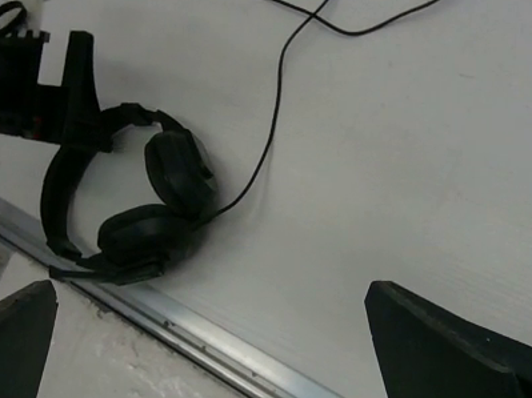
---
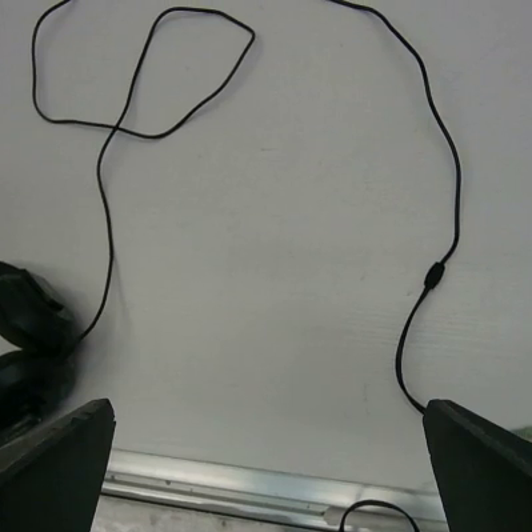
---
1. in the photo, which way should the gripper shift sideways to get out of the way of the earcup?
right
